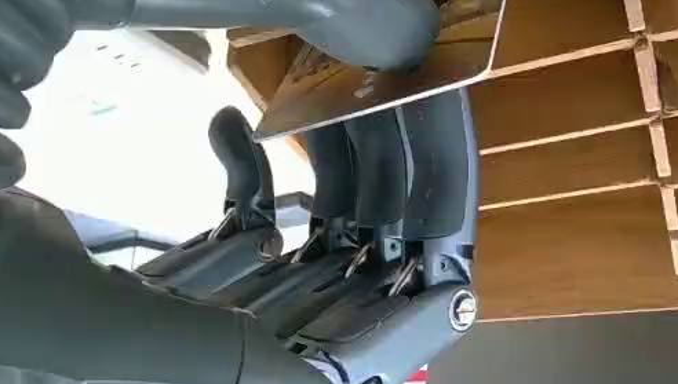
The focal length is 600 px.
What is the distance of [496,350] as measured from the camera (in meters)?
0.322

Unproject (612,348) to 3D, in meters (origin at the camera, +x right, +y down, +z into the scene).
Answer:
(0.140, 0.081, 0.290)

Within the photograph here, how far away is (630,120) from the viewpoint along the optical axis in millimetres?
153

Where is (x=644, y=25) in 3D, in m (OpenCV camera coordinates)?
(0.072, -0.039, 0.130)

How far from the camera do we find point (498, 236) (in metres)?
0.245

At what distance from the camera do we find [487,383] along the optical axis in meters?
0.316

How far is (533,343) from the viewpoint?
313mm

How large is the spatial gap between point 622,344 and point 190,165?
33.6 cm

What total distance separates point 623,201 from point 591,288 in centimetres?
3.7

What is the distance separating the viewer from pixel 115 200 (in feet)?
1.866

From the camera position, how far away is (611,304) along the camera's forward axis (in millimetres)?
209

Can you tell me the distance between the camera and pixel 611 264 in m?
0.214

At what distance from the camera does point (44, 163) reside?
47.9 centimetres

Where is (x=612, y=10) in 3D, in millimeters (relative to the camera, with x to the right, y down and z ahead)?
(70, -47, 142)

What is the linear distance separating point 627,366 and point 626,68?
0.602 feet
